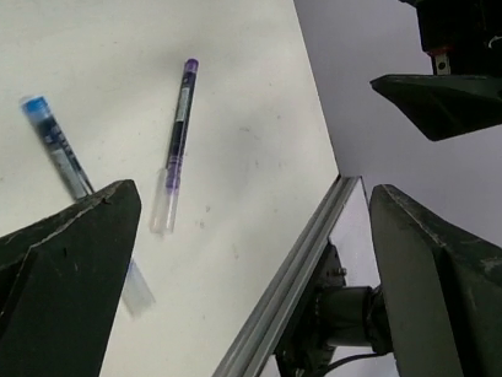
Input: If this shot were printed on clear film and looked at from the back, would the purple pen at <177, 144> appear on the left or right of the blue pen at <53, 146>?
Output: Left.
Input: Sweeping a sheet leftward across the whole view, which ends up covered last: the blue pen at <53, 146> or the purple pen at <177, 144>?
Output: The blue pen.
